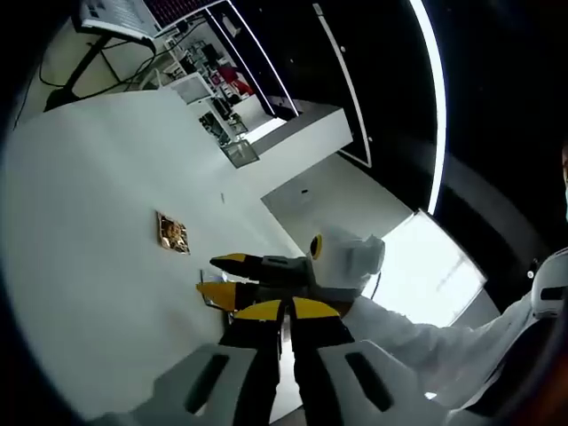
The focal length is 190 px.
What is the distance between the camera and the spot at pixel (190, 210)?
34.1 centimetres.
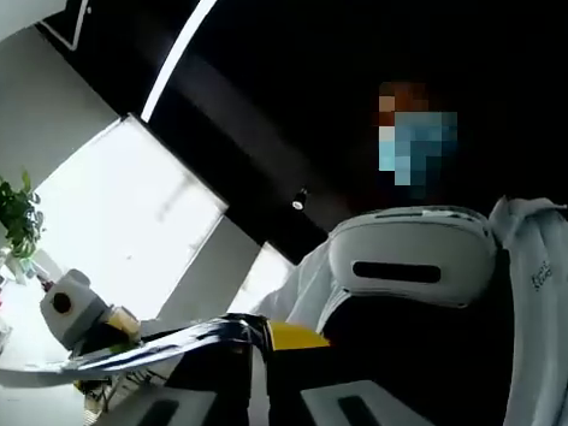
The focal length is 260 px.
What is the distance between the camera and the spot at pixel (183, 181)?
285.0 centimetres.
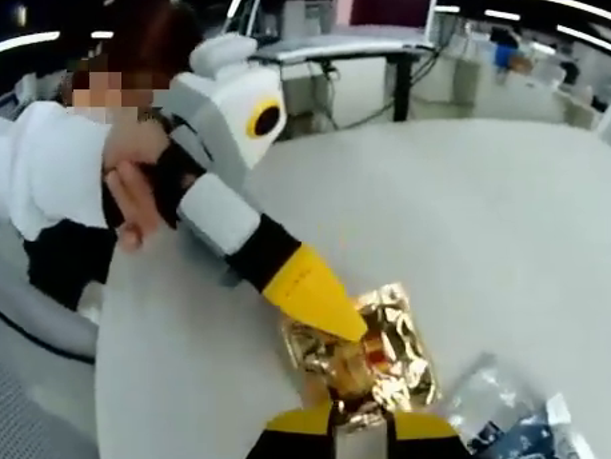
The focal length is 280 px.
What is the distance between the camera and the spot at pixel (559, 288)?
14.2 centimetres.
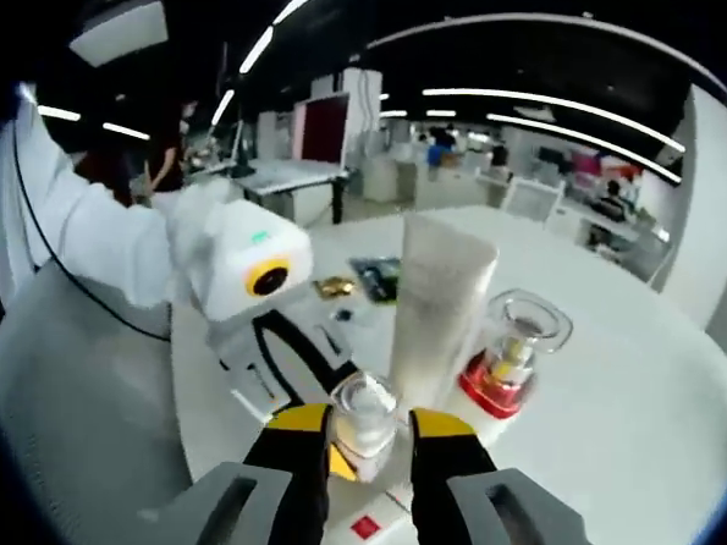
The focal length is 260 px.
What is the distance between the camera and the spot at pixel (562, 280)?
47.7 centimetres.
